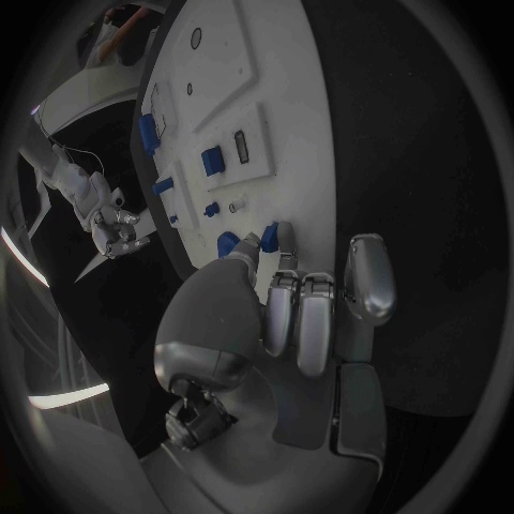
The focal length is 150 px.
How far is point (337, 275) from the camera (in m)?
0.134
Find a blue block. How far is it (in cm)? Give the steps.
Position in the image: (213, 160)
Edge pixels: (209, 149), (217, 173)
Apparent span = sqrt((217 - 209)^2 + (173 - 149)^2) = 25 px
Actual span ≈ 2.2 cm
Distance from the camera = focal length * actual span / apparent span = 150 * 2.2 / 25 = 13.2 cm
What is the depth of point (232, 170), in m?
0.139
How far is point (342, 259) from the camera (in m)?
0.124
